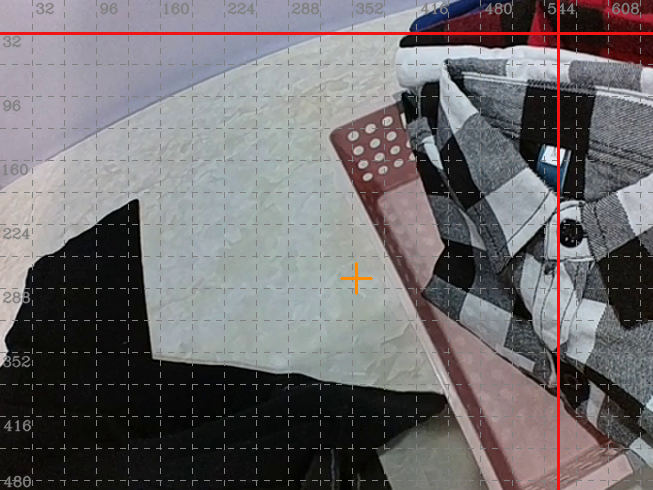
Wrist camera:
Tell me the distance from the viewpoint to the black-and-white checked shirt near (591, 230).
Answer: Looking through the camera, the black-and-white checked shirt near (591, 230) is about 15.9 cm away.
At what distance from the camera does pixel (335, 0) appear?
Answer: The camera is separated from pixel (335, 0) by 53.8 cm.
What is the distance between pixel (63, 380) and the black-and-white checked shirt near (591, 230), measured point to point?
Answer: As the crow flies, pixel (63, 380) to the black-and-white checked shirt near (591, 230) is 44.5 cm.
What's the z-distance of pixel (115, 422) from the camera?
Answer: Along the camera's viewing axis, pixel (115, 422) is 32.8 cm out.
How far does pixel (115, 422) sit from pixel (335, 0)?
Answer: A string stretched from pixel (335, 0) to pixel (115, 422) would measure 57.6 cm.
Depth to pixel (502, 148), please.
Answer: From where the picture was taken, pixel (502, 148) is about 18.9 cm away.
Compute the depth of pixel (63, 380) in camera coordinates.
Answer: The depth at pixel (63, 380) is 35.8 cm.
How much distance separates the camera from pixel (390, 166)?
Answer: Pixel (390, 166) lies at roughly 35.9 cm from the camera.
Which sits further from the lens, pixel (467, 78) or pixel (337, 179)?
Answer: Of pixel (337, 179) and pixel (467, 78), the one sitting further away is pixel (337, 179).
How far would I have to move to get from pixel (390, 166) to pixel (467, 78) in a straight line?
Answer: From pixel (390, 166) to pixel (467, 78) it is 15.8 cm.
